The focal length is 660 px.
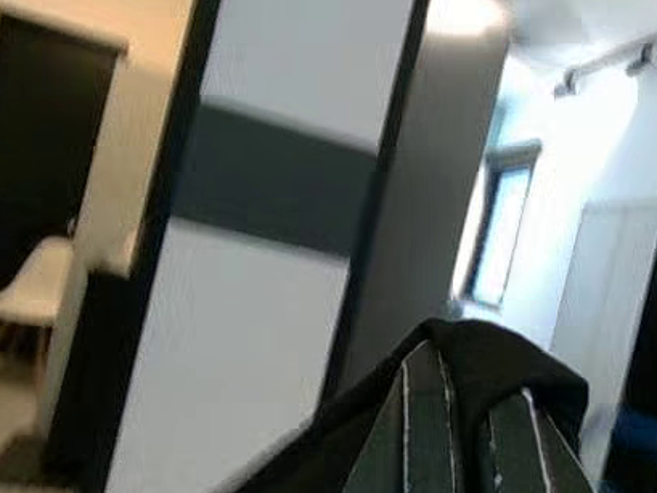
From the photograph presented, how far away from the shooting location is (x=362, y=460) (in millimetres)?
78

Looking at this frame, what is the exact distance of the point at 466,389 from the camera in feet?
0.280

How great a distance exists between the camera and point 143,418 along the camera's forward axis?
1067 millimetres

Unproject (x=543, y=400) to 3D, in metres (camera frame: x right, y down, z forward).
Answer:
(0.031, 0.022, 0.090)

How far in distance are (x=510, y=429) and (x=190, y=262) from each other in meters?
1.025

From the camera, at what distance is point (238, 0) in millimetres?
1103

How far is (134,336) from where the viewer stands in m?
1.070

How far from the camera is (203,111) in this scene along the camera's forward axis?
1.089 metres

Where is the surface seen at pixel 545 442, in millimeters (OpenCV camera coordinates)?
(27, 24, 78)

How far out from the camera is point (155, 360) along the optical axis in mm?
1068

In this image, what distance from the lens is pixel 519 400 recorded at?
0.084 metres

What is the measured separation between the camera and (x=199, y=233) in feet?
3.538

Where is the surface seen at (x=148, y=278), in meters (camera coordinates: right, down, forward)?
(-0.281, 0.052, 1.074)

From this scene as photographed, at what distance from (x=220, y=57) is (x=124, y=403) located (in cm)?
57.6
